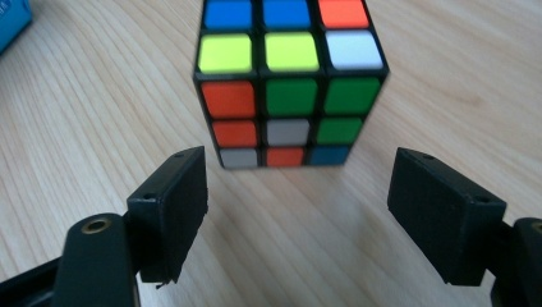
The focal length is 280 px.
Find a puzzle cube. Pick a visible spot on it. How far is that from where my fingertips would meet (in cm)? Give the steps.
Where the fingertips would meet: at (292, 169), depth ≈ 11.2 cm
Puzzle cube: at (290, 79), depth ≈ 7.8 cm
Forward = object depth − fingertip depth = 7.8 − 11.2 = -3.4 cm
Right of the fingertips ≈ -0.3 cm
Down from the fingertips ≈ -2.7 cm
Straight-line distance = √(forward² + right² + down²) = √((-3.4)² + (-0.3)² + (-2.7)²) = 4.4 cm
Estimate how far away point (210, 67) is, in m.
0.077
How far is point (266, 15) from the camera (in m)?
0.088
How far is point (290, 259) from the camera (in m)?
0.106
